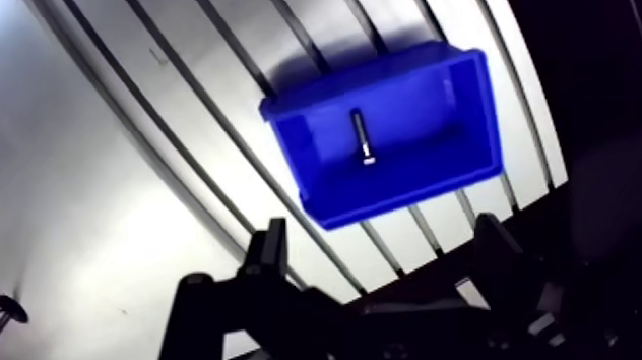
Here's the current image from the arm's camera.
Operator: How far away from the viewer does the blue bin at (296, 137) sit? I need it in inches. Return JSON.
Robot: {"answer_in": 13}
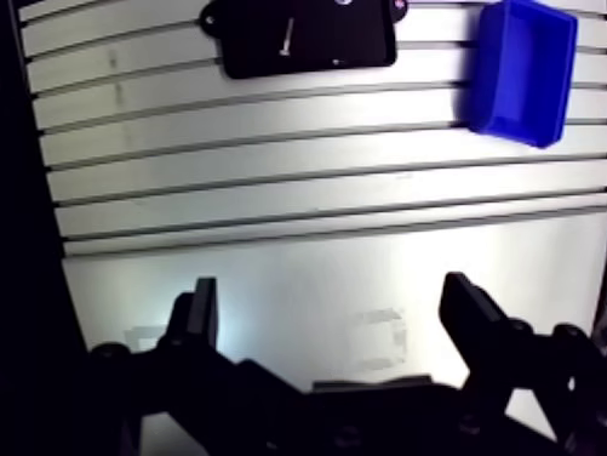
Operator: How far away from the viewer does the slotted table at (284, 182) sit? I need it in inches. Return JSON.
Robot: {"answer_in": 22}
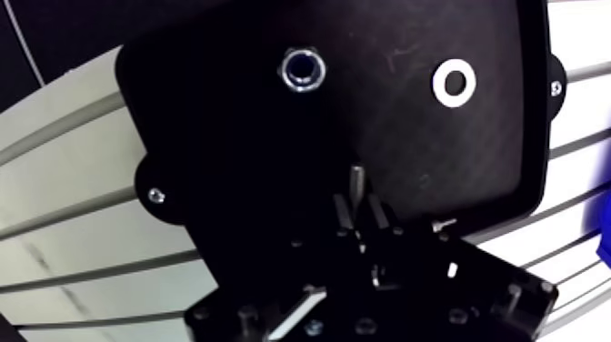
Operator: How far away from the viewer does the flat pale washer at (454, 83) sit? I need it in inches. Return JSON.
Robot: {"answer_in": 6}
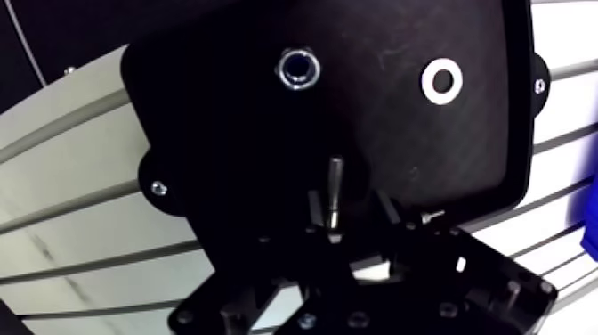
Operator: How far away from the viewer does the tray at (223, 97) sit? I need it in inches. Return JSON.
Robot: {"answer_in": 6}
